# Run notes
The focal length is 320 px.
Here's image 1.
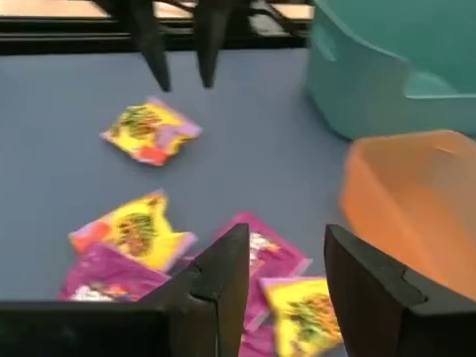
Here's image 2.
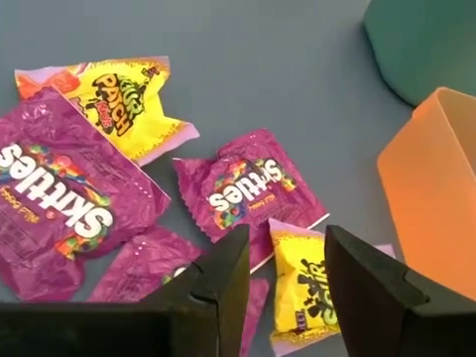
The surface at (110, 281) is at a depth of 0.141 metres.
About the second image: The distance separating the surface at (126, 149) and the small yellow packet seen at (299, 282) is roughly 0.106 metres.
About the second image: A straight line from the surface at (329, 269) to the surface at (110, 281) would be 0.095 metres long.
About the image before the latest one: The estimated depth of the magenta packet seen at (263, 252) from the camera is 0.260 metres.
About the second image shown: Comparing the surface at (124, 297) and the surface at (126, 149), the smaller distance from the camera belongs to the surface at (124, 297).
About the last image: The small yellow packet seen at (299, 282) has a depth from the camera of 0.149 metres.
